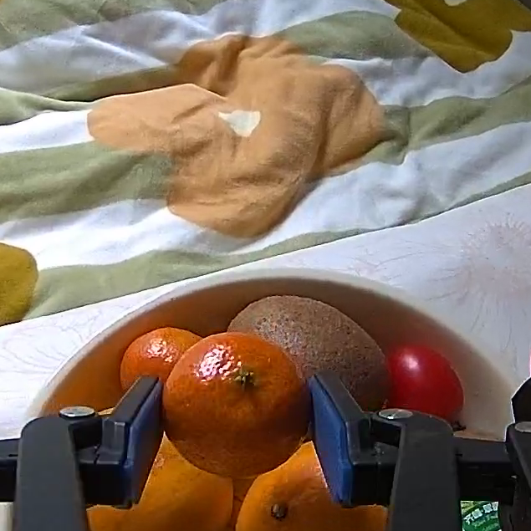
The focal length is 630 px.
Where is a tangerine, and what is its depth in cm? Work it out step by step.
Location: (236, 400)
Endpoints: (183, 353), (288, 458)
Apparent span = √((288 − 183)² + (458 − 353)²) = 148 px
Physical span ≈ 3.4 cm
Distance = focal length × physical span / apparent span = 630 × 3.4 / 148 = 14.5 cm
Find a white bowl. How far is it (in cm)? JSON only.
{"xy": [315, 292], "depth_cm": 24.2}
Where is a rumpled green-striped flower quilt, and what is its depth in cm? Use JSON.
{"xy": [81, 70], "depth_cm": 63.1}
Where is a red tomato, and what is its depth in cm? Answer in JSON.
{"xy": [424, 380], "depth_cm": 21.9}
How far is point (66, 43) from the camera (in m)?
0.63
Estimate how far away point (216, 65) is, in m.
0.65
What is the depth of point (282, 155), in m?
0.57
